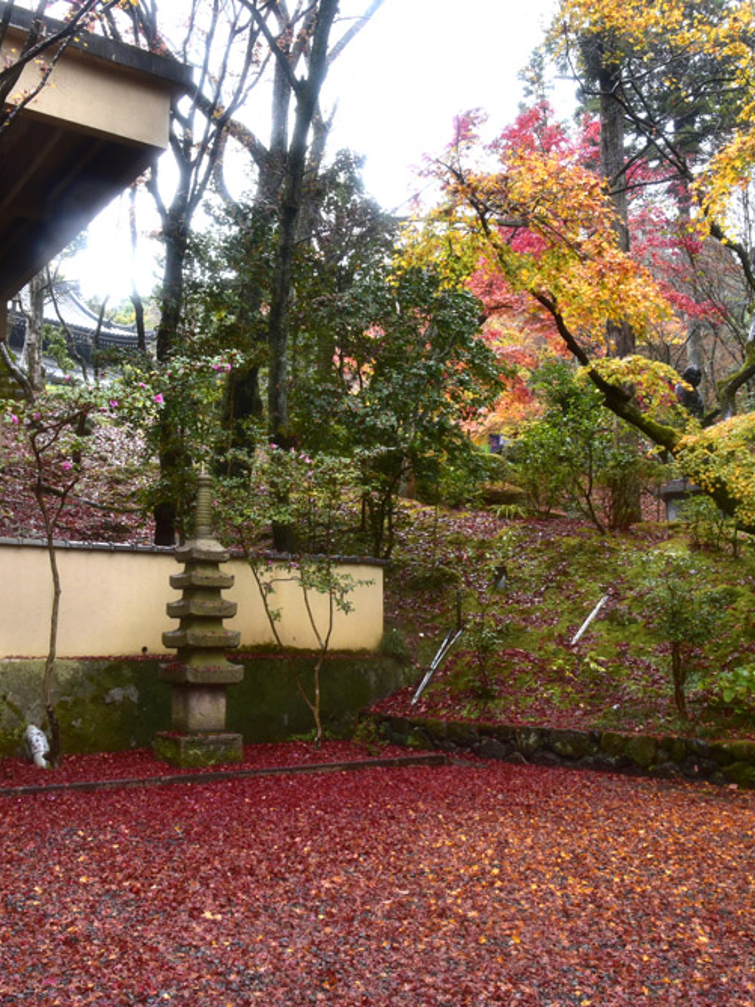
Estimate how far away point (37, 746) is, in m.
7.191
